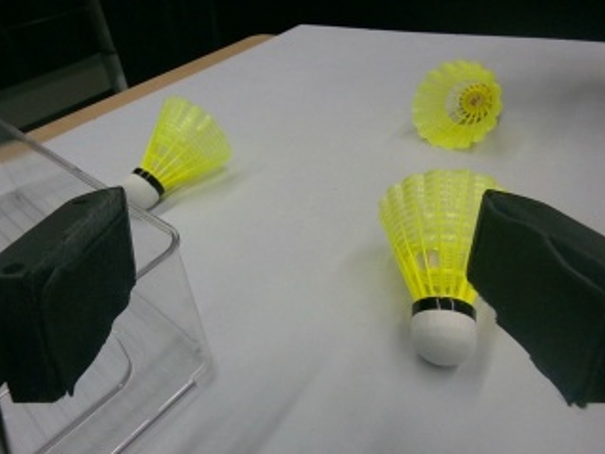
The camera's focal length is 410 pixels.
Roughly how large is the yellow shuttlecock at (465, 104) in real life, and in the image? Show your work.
True size ≈ 6.4 cm
Edges: (413, 104), (501, 104)
Apparent size = 501 - 413 = 88 px
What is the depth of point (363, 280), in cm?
22.5
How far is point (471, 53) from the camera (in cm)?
49.1
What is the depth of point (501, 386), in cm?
17.2
